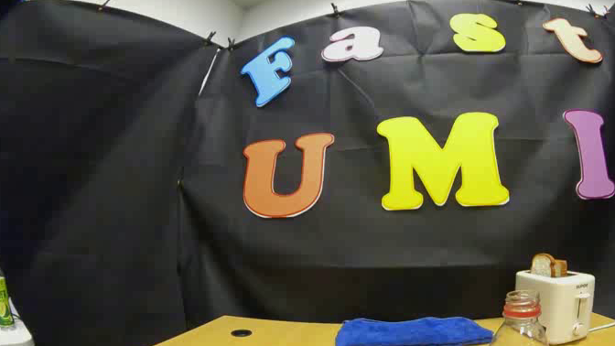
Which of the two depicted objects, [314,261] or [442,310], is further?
[314,261]

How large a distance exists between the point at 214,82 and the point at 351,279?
1161mm

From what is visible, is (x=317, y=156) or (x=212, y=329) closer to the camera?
(x=212, y=329)

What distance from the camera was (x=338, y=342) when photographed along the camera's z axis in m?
0.510

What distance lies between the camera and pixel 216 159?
3.550 ft

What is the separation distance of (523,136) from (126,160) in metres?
1.261

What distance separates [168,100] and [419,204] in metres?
1.076

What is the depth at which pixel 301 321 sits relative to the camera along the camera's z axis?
758mm

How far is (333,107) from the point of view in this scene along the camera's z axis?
984 millimetres

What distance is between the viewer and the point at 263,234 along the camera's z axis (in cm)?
88.4

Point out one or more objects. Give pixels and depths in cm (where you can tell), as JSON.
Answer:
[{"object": "clear water bottle", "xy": [517, 343]}, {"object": "white toaster", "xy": [556, 301], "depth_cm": 34.5}, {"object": "folded blue towel", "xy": [412, 333], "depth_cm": 49.6}]

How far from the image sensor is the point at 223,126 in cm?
115.3

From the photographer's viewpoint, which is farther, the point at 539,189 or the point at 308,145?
the point at 308,145

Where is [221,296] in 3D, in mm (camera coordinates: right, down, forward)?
(-313, 455, 891)

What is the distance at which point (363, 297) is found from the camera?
706 mm

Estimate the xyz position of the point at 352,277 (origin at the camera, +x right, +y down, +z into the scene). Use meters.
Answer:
(0.119, 0.318, 0.732)

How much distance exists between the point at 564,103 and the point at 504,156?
348 mm

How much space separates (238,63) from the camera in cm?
134.3
